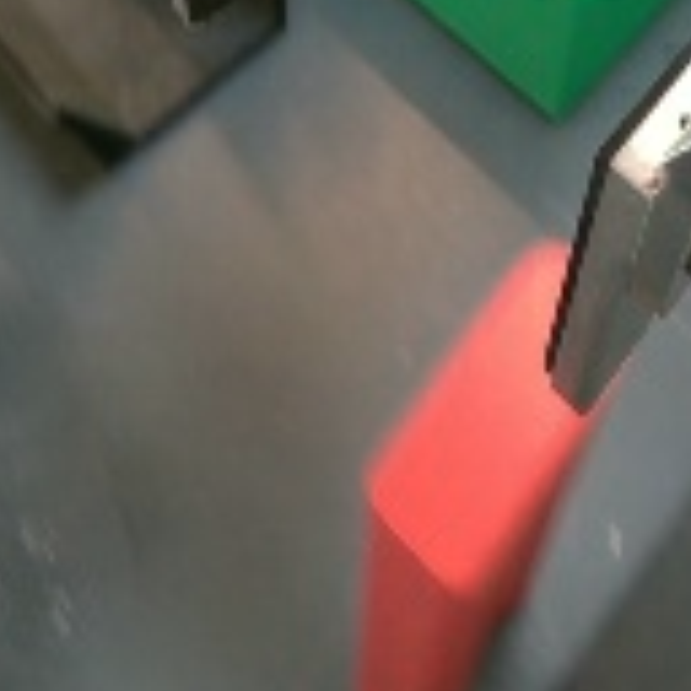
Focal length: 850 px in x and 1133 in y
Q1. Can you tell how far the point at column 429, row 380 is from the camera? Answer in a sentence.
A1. In this image, the depth of the point at column 429, row 380 is roughly 11.1 in.

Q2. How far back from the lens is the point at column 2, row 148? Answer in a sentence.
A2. Along the camera's viewing axis, the point at column 2, row 148 is 12.6 in out.

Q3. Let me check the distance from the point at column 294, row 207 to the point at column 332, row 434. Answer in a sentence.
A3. The direct distance between the point at column 294, row 207 and the point at column 332, row 434 works out to 2.8 in.

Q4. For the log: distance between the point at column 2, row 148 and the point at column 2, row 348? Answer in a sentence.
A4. A string stretched from the point at column 2, row 148 to the point at column 2, row 348 would measure 2.7 in.

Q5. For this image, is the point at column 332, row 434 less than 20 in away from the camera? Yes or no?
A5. Yes.

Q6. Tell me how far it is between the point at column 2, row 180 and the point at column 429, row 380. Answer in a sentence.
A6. The point at column 2, row 180 and the point at column 429, row 380 sit about 6.7 in from each other.

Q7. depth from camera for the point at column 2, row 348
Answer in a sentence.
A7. The camera sees the point at column 2, row 348 at a depth of 11.2 in.

